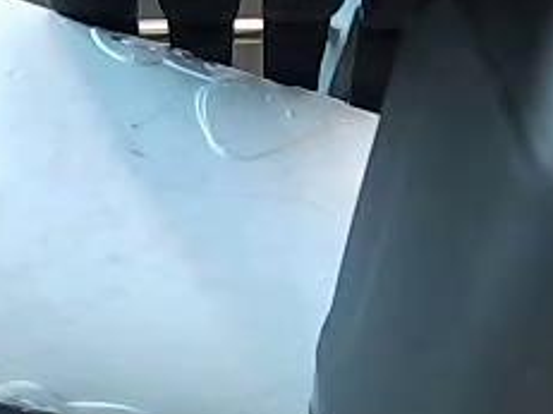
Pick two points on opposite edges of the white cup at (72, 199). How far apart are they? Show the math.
True size ≈ 5.1 cm
Endpoints: (21, 408), (112, 36)
Apparent size = √((112 − 21)² + (408 − 36)²) = 383 px
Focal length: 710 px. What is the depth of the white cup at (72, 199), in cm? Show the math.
Distance from the camera = focal length × true size / apparent size = 710 × 5.1 / 383 = 9.5 cm
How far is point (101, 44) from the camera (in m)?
0.096
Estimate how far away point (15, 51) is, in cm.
9.2
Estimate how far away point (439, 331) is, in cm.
6.0
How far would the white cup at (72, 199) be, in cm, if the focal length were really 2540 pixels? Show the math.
Distance from the camera = focal length × true size / apparent size = 2540 × 5.1 / 383 = 33.8 cm
